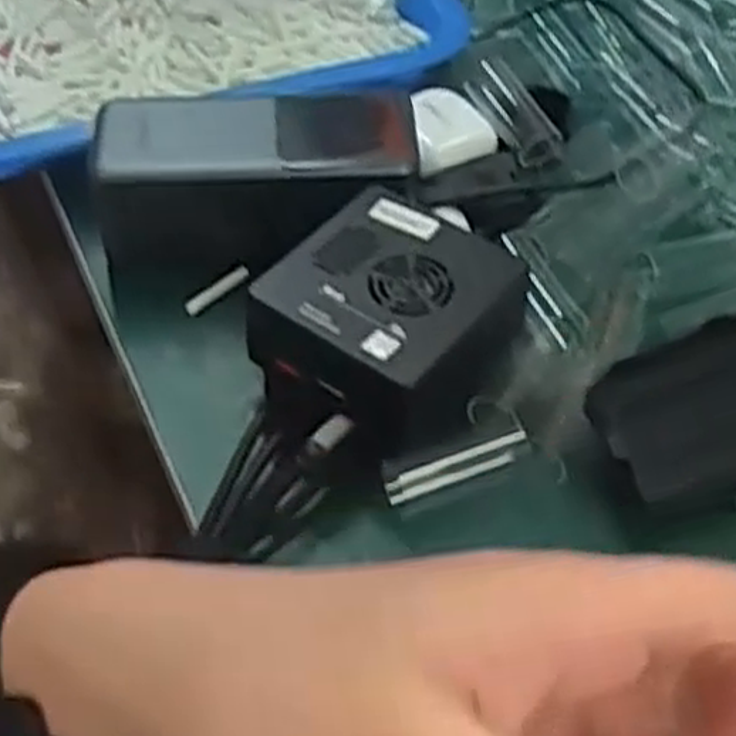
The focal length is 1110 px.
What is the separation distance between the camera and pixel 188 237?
46.8 centimetres

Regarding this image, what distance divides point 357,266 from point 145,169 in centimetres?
9.8

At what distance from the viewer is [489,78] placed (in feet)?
1.630

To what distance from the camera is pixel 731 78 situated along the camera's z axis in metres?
0.531

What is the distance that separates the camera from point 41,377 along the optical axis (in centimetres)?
95.6

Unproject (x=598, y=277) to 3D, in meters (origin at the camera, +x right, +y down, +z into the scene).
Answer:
(0.093, -0.037, 0.447)

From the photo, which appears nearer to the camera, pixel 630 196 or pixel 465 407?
pixel 465 407

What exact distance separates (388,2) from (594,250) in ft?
0.622

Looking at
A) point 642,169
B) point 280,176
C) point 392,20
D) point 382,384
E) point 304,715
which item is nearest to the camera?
point 304,715

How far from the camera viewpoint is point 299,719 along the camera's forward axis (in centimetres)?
18.4

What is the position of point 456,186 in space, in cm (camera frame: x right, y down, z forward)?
(3.7, -7.5, 45.8)

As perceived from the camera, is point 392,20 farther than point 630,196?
Yes

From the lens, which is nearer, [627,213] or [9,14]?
[627,213]

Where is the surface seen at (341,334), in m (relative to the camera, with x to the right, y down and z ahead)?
(-0.009, -0.011, 0.372)

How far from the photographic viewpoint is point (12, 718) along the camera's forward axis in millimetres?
235

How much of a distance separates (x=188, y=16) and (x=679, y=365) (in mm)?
304

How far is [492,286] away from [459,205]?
71 millimetres

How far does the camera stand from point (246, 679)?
191 mm

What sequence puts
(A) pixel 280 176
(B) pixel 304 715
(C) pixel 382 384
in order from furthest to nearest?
(A) pixel 280 176 → (C) pixel 382 384 → (B) pixel 304 715

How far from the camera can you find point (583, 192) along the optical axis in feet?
1.528

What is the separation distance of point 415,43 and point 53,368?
0.536 meters

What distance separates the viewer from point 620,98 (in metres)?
0.513

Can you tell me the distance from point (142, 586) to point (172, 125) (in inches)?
10.35
